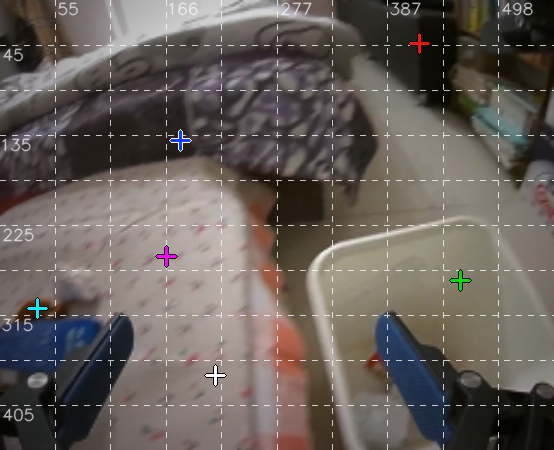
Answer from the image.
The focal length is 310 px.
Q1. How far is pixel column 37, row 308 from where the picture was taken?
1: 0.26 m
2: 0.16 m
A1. 1: 0.26 m

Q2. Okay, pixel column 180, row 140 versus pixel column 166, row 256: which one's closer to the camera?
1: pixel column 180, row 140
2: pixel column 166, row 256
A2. 2: pixel column 166, row 256

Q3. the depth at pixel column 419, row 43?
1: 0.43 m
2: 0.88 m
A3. 2: 0.88 m

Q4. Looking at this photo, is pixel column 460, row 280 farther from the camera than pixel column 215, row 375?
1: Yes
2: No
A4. 1: Yes

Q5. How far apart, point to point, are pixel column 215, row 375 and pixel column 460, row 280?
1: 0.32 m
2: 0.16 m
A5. 1: 0.32 m

